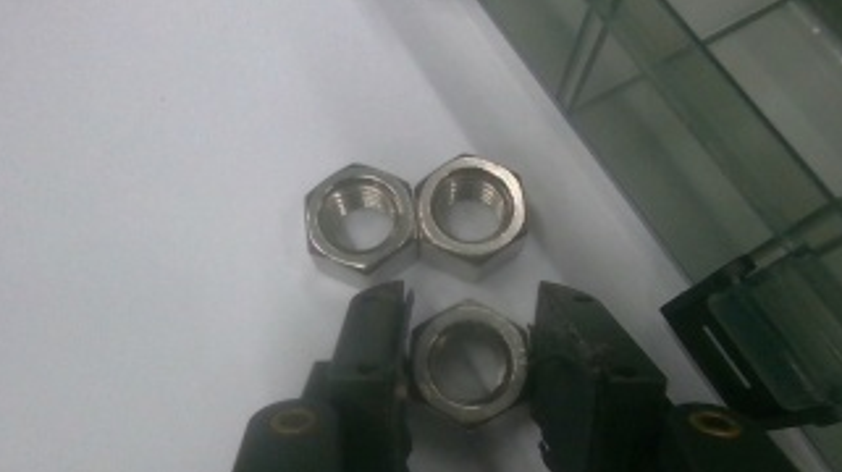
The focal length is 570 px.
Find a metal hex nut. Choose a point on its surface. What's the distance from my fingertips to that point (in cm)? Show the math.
Where the fingertips would meet: at (458, 333), depth ≈ 11.2 cm
Metal hex nut: at (470, 321), depth ≈ 8.9 cm
Forward = object depth - fingertip depth = 8.9 - 11.2 = -2.3 cm
Right of the fingertips ≈ 0.0 cm
Down from the fingertips ≈ -0.3 cm
Straight-line distance = √(forward² + right² + down²) = √((-2.3)² + 0.0² + (-0.3)²) = 2.3 cm
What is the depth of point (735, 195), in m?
0.085
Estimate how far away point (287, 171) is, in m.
0.122
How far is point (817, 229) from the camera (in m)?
0.073
